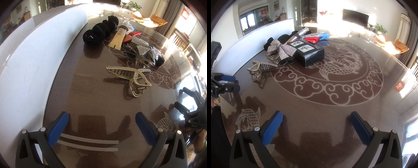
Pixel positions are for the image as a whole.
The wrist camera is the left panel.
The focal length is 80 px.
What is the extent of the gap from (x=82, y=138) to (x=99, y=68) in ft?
0.414

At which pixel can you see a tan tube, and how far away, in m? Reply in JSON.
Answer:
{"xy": [118, 37], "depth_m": 0.177}

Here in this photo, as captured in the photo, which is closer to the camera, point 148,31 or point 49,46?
point 49,46

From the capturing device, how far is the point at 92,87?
5.18 inches

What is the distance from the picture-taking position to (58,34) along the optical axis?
0.103 metres

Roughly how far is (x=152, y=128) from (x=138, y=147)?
2.87 inches

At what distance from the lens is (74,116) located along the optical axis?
0.111 metres

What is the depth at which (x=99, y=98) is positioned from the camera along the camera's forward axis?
0.126 m

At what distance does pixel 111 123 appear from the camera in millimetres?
114

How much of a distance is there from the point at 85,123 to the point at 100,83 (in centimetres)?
7.0

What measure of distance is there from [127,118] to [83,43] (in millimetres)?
200

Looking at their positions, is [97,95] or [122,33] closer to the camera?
[97,95]

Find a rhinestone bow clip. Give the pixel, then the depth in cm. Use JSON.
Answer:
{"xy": [145, 51], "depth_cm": 13.0}

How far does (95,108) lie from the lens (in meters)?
0.120

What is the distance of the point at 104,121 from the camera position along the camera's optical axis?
0.114m

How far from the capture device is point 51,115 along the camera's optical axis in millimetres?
106

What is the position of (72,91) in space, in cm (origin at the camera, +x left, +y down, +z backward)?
(4.7, 0.3, -12.5)

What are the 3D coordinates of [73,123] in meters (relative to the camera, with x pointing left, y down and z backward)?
(0.042, 0.050, -0.107)

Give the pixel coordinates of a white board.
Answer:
[32, 58]

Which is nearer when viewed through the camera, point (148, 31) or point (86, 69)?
point (86, 69)
